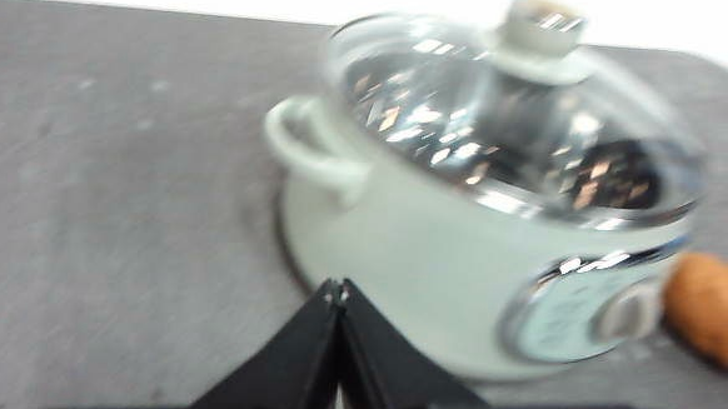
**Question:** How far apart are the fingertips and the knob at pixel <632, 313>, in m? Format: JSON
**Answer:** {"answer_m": 0.214}

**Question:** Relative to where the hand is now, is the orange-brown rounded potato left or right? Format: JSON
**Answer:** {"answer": "right"}

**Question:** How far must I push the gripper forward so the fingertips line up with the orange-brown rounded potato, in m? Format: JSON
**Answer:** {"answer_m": 0.234}

